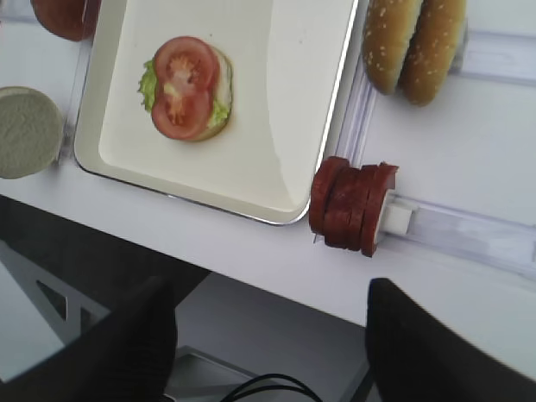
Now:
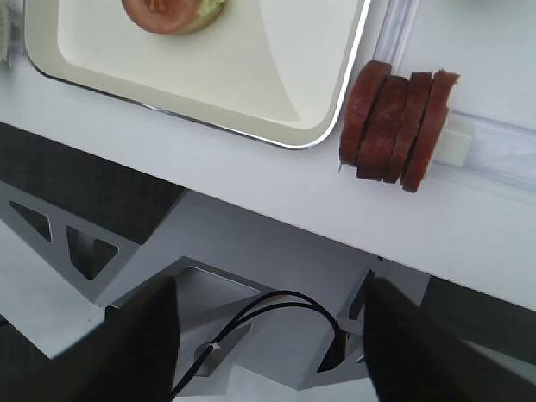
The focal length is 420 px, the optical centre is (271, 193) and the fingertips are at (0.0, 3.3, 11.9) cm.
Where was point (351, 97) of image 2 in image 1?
[314, 179]
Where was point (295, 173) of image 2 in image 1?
[281, 248]
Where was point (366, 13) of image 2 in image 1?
[329, 124]
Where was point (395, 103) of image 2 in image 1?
[348, 185]
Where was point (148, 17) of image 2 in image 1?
[170, 128]
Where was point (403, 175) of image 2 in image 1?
[359, 240]
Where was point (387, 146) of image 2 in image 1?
[345, 217]
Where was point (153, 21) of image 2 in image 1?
[173, 131]
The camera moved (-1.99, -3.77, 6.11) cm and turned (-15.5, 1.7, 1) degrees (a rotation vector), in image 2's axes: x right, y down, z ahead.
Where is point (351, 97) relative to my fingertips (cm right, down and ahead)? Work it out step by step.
Match in image 1: (314, 179)
Lens distortion: small
Without the rotation = (314, 179) rotated by (15.5, -1.7, -1) degrees = (302, 61)
Disparity in x = 302 − 351 = -49 px
Pixels from centre = 302 − 271 = 31 px
Depth = (focal length × move right − pixels from centre × move ahead) / disparity = (420 × (-1.99) − 31 × 6.11) / (-49) = (-835.8 − 189.41) / (-49) = -1025.21 / (-49) = 20.9 cm
Right of the camera = (x − centre x) × depth / focal length = (351 − 271) × 20.9 / 420 = 4.0 cm
Down from the camera = (y − centre y) × depth / focal length = (97 − 193) × 20.9 / 420 = -4.8 cm
From the fingertips = (right, down, depth) − fingertips = (4.0, -4.8, 20.9) − (0.0, 3.3, 11.9) = (4.0, -8.1, 9.0) cm
Is that point where the fingertips would close? no
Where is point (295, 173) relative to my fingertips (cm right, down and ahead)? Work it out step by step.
Match in image 1: (281, 248)
Lens distortion: small
Without the rotation = (281, 248) rotated by (15.5, -1.7, -1) degrees = (268, 134)
Disparity in y = 134 − 173 = -39 px
Pixels from centre = 134 − 193 = -59 px
Depth = (focal length × move down − pixels from centre × move ahead) / disparity = (420 × (-3.77) − (-59) × 6.11) / (-39) = (-1583.4 − (-360.49)) / (-39) = -1222.91 / (-39) = 31.4 cm
Right of the camera = (x − centre x) × depth / focal length = (295 − 271) × 31.4 / 420 = 1.8 cm
Down from the camera = (y − centre y) × depth / focal length = (173 − 193) × 31.4 / 420 = -1.5 cm
From the fingertips = (right, down, depth) − fingertips = (1.8, -1.5, 31.4) − (0.0, 3.3, 11.9) = (1.8, -4.8, 19.5) cm
Is that point where the fingertips would close? no
